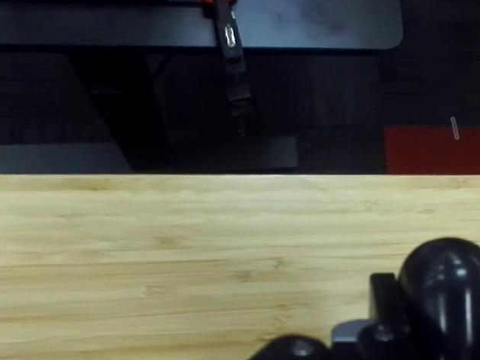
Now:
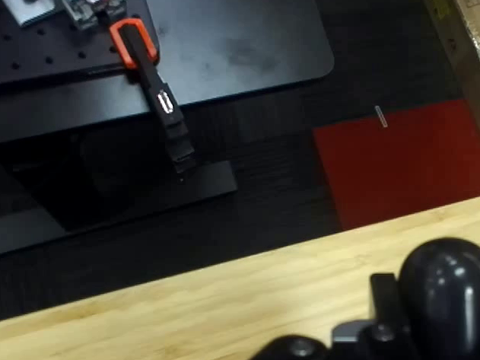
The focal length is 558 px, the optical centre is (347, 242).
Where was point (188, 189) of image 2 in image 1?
[252, 156]
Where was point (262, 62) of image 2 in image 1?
[332, 24]
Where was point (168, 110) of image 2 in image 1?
[230, 44]
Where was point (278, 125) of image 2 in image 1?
[352, 116]
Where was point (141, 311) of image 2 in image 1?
[148, 200]
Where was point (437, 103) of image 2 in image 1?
out of view
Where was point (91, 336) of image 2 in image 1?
[97, 210]
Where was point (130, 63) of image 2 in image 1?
out of view
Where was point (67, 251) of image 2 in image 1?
hidden
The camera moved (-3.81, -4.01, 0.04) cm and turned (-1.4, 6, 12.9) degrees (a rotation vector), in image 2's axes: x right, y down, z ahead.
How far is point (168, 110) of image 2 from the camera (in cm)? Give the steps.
Match in image 1: (230, 44)
Lens distortion: small
Without the rotation = (230, 44) rotated by (1.4, -6, -12.9) degrees = (121, 61)
Disparity in y = 61 - 110 = -49 px
Pixels from centre = 61 - 242 = -181 px
Depth = (focal length * move down - pixels from centre * move ahead) / disparity = (558 * (-4.01) - (-181) * 0.04) / (-49) = (-2237.58 - (-7.24)) / (-49) = -2230.34 / (-49) = 45.5 cm
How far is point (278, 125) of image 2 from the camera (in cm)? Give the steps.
Match in image 1: (352, 116)
Lens distortion: small
Without the rotation = (352, 116) rotated by (1.4, -6, -12.9) degrees = (263, 109)
Disparity in y = 109 - 125 = -16 px
Pixels from centre = 109 - 242 = -133 px
Depth = (focal length * move down - pixels from centre * move ahead) / disparity = (558 * (-4.01) - (-133) * 0.04) / (-16) = (-2237.58 - (-5.32)) / (-16) = -2232.26 / (-16) = 139.5 cm
